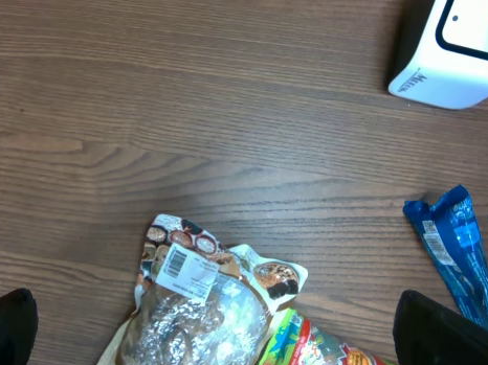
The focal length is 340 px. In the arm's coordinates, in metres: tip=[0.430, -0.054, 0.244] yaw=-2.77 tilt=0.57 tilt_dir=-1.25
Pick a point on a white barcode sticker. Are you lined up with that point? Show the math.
White barcode sticker: at (186, 275)
Spot straight below the gripper: (202, 252)
Error right in the image ≈ -0.014 m
Error up in the image ≈ -0.021 m
Image right, in the arm's axes = (cos(yaw), sin(yaw)) = (cos(-2.77), sin(-2.77)) = (-0.932, -0.363)
Image up, in the arm's axes = (-sin(yaw), cos(yaw)) = (0.363, -0.932)
Move = error right × image right + error up × image up = -0.014 × (-0.932, -0.363) + (-0.021) × (0.363, -0.932) = (0.005, 0.025) m
Goal = tip + move = (0.430, -0.054) + (0.005, 0.025) = (0.435, -0.029) m
Distance to move = √(0.005² + 0.025²) = 0.025 m
Lined up (within 0.02 m)? 0.025 ≥ 0.02, so no
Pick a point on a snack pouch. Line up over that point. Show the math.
Snack pouch: at (215, 292)
Spot straight below the gripper: (202, 252)
Error right in the image ≈ 0.011 m
Error up in the image ≈ -0.035 m
Image right, in the arm's axes = (cos(yaw), sin(yaw)) = (cos(-2.77), sin(-2.77)) = (-0.932, -0.363)
Image up, in the arm's axes = (-sin(yaw), cos(yaw)) = (0.363, -0.932)
Move = error right × image right + error up × image up = 0.011 × (-0.932, -0.363) + (-0.035) × (0.363, -0.932) = (-0.023, 0.029) m
Goal = tip + move = (0.430, -0.054) + (-0.023, 0.029) = (0.407, -0.025) m
Distance to move = √((-0.023)² + 0.029²) = 0.037 m
Already lined up (within 0.02 m)? 0.037 ≥ 0.02, so no
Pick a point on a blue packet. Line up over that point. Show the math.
Blue packet: at (445, 226)
Spot straight below the gripper: (202, 252)
Error right in the image ≈ 0.222 m
Error up in the image ≈ 0.024 m
Image right, in the arm's axes = (cos(yaw), sin(yaw)) = (cos(-2.77), sin(-2.77)) = (-0.932, -0.363)
Image up, in the arm's axes = (-sin(yaw), cos(yaw)) = (0.363, -0.932)
Move = error right × image right + error up × image up = 0.222 × (-0.932, -0.363) + 0.024 × (0.363, -0.932) = (-0.198, -0.103) m
Goal = tip + move = (0.430, -0.054) + (-0.198, -0.103) = (0.232, -0.157) m
Distance to move = √((-0.198)² + (-0.103)²) = 0.223 m
Already lined up (within 0.02 m)? 0.223 ≥ 0.02, so no
